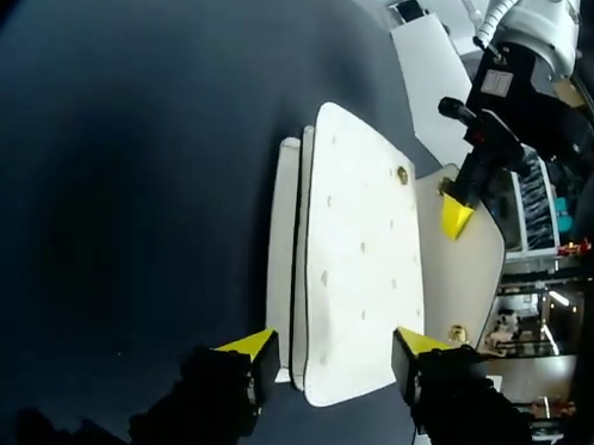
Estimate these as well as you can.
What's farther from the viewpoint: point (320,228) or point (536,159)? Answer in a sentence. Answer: From the camera's viewpoint, the farther of point (320,228) and point (536,159) is point (536,159).
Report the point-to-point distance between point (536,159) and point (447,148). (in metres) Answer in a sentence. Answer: From point (536,159) to point (447,148) it is 2.382 m.
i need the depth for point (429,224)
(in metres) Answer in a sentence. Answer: From where the picture was taken, point (429,224) is about 0.227 m away.
